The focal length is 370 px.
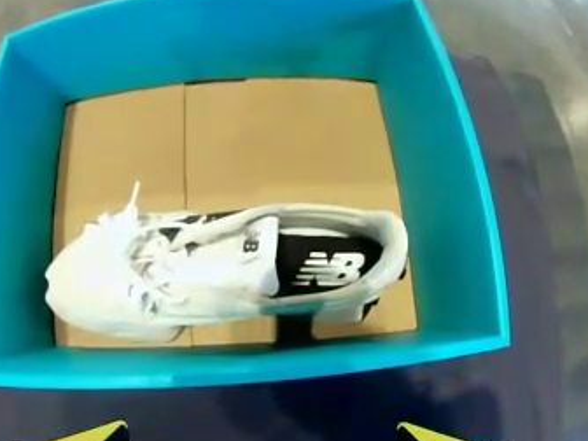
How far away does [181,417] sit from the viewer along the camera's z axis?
0.287 meters

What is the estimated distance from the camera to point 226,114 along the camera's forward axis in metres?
0.366

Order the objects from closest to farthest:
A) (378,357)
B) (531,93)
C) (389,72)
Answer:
(378,357)
(389,72)
(531,93)

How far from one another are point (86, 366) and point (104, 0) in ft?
1.642

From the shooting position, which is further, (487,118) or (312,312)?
(487,118)

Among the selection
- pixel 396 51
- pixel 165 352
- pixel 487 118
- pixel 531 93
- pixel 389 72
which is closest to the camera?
pixel 165 352

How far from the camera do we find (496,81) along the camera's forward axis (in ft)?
1.434

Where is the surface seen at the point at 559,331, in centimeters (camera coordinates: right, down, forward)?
(32.9, 11.4, 35.2)

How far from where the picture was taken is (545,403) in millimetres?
327

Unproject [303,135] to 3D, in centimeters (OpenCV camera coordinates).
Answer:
(1.0, -8.6, 36.7)

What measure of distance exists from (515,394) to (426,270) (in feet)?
0.639

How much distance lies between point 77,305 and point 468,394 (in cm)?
37.6

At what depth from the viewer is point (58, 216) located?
1.057ft

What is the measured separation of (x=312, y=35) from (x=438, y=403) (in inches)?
14.81

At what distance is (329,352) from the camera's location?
21.2 cm

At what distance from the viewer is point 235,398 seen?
298 mm

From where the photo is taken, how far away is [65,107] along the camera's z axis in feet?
1.161

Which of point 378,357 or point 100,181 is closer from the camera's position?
point 378,357

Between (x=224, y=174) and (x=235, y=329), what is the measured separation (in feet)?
0.482

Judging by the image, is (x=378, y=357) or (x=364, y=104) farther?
(x=364, y=104)

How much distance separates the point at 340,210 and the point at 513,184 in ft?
0.891

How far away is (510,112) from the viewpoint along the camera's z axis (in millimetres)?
424

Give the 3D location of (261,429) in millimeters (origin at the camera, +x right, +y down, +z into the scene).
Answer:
(-27, 187, 292)
